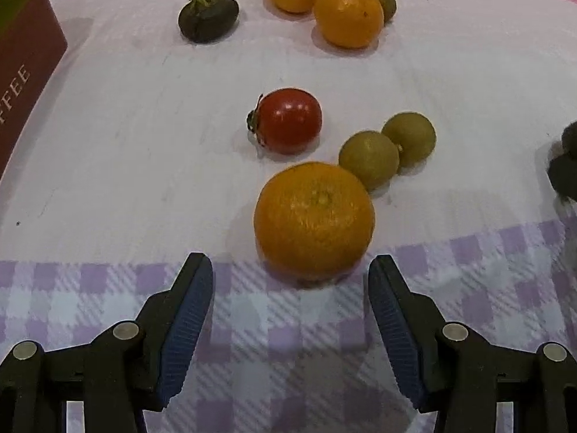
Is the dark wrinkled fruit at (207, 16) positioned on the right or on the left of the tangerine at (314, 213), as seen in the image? left
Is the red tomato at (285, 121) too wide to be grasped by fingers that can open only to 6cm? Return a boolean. false
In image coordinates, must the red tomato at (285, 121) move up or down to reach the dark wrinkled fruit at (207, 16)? up
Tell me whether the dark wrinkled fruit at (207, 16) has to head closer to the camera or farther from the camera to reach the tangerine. closer
